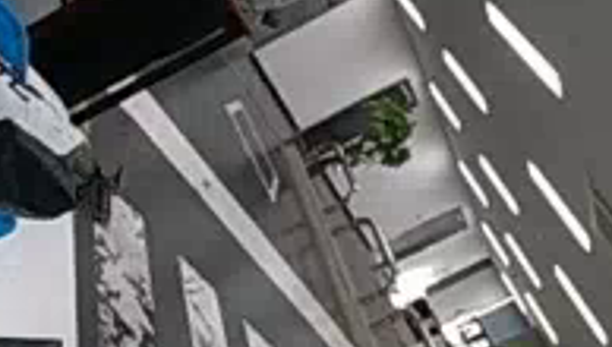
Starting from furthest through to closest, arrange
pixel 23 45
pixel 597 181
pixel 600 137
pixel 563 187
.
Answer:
pixel 563 187 > pixel 597 181 > pixel 600 137 > pixel 23 45

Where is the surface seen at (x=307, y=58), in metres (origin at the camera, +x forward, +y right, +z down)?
(9.153, 0.020, -1.547)

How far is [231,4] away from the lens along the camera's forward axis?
202.7 centimetres

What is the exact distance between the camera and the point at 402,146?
29.339ft

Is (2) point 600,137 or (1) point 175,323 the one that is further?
(2) point 600,137

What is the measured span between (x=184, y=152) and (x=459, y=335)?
217.28 inches

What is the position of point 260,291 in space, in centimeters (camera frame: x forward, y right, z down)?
(462.8, -30.7, 79.2)

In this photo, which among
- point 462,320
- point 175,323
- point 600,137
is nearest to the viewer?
point 175,323

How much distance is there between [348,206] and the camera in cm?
906.6

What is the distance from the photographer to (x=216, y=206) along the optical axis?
4.654 meters

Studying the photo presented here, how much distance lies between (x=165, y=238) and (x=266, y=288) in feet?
5.102

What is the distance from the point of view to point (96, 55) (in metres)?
2.033

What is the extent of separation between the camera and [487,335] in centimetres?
876.9

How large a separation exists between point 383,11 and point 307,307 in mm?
4606

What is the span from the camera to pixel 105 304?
2.488 metres

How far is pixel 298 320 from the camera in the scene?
17.384ft

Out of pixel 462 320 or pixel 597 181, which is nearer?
pixel 597 181

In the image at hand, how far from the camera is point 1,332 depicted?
57.8cm

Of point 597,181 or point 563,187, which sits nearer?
point 597,181

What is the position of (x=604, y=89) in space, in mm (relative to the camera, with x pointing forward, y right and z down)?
(4633, 2025, -570)

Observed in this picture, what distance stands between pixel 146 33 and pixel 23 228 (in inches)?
56.24

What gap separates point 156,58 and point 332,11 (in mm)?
7320

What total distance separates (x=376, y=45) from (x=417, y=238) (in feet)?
8.486
